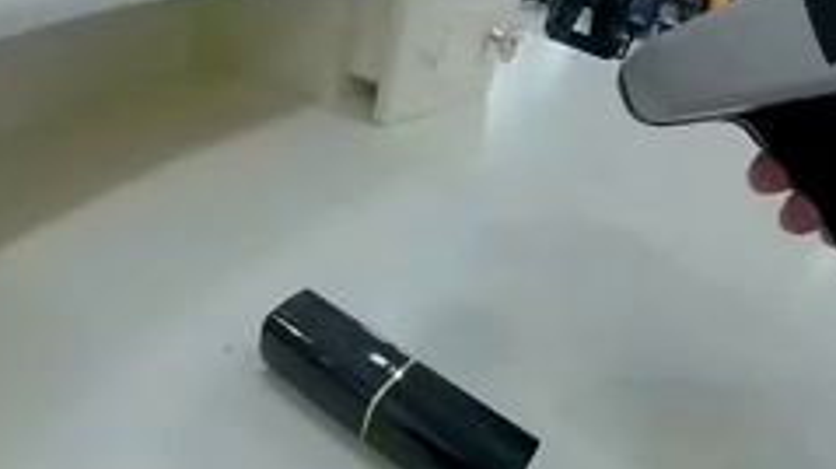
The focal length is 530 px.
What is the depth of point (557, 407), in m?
0.15
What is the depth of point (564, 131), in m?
0.30
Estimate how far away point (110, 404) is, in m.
0.13
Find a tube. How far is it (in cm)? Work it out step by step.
Pixel: (400, 404)
Edges: (364, 440), (419, 359)
Apparent span = √((419 − 364)² + (440 − 359)²) = 98 px
True span ≈ 2.4 cm
Depth = focal length × true span ÷ apparent span = 530 × 2.4 ÷ 98 = 13.0 cm
